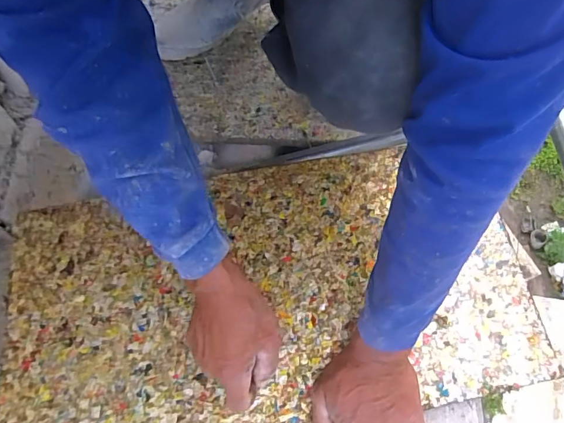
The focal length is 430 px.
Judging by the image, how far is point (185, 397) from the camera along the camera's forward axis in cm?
48.2

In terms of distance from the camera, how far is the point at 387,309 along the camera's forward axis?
362 mm

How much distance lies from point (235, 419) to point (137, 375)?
0.12m

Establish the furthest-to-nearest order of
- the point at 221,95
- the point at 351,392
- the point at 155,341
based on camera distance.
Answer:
the point at 221,95 → the point at 155,341 → the point at 351,392

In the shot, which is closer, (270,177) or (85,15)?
(85,15)

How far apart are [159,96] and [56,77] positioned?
7.3 centimetres

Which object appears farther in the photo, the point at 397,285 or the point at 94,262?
the point at 94,262

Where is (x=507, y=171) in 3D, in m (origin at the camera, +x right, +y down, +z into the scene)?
(0.147, -0.026, 0.258)

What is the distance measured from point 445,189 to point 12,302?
52.0cm

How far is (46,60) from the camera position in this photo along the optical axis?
0.32 m

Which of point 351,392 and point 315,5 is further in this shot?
point 351,392

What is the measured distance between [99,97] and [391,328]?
29.9cm

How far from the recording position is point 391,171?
0.56m

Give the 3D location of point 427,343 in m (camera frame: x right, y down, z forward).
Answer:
(0.164, 0.147, 0.459)

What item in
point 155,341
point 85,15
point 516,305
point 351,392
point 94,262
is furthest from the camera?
point 94,262

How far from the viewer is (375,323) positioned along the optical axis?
15.07 inches

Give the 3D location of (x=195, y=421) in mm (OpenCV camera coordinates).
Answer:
(-84, 217, 470)

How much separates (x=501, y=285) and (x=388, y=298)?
204 mm

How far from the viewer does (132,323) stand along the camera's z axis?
52.4cm

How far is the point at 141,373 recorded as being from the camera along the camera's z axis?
1.640ft

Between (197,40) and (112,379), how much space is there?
20.41 inches

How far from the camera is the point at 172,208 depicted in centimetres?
37.9

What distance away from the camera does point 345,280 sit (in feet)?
1.65
